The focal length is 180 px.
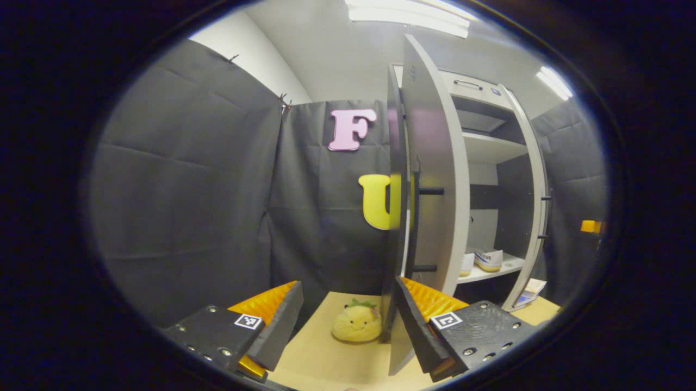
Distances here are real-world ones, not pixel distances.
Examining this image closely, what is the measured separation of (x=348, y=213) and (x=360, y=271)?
14.61 inches

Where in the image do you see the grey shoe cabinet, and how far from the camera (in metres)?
(489, 146), 0.428 metres

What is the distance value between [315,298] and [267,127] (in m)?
1.204

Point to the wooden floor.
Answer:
(326,364)

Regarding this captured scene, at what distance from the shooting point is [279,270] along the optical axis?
2.819ft

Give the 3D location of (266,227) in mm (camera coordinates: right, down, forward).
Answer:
(-443, 193, 850)

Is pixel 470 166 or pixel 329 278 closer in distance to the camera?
pixel 470 166

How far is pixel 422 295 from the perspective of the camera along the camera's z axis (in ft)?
0.328

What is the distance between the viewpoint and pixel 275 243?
2.871ft

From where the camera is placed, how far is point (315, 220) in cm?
91.2

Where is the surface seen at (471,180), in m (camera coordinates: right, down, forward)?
(0.548, -0.083, 0.631)

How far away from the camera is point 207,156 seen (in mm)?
504

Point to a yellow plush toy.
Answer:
(356, 323)

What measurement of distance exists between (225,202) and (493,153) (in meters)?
1.130

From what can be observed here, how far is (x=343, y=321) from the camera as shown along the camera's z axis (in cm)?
50.7

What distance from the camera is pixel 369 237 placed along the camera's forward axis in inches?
34.24

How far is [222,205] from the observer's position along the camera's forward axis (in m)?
0.600

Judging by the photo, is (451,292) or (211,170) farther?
(211,170)

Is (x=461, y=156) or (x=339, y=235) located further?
(x=339, y=235)

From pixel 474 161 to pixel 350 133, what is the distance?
0.675 metres
